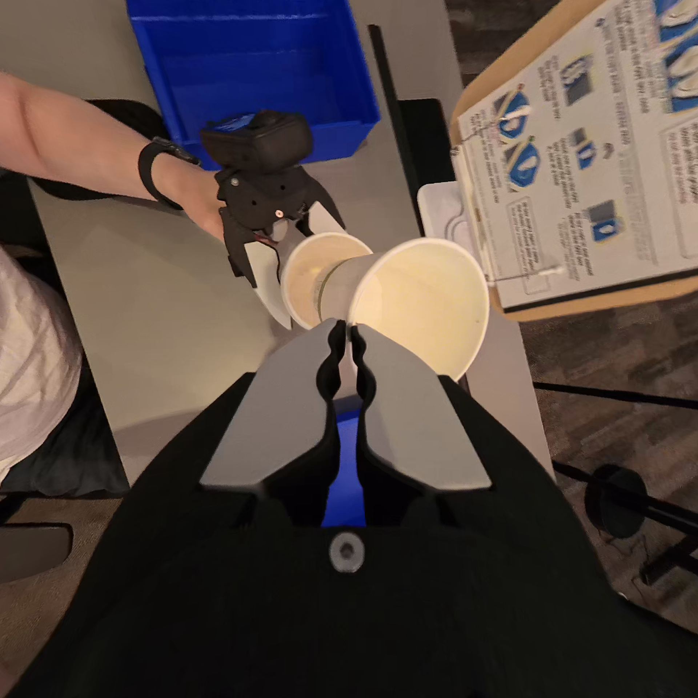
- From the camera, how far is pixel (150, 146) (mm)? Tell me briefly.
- Pixel (150, 146) has a depth from the camera of 301 millimetres.
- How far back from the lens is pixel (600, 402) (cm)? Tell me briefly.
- Pixel (600, 402) lies at roughly 166 centimetres from the camera.
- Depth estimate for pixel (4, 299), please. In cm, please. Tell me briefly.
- The estimated depth of pixel (4, 299) from the camera is 37 centimetres.
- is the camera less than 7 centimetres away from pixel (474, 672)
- Yes
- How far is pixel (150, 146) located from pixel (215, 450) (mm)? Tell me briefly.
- The vector from pixel (150, 146) to pixel (215, 450) has a length of 370 millimetres.
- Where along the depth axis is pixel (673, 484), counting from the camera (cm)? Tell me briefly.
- The estimated depth of pixel (673, 484) from the camera is 182 centimetres.
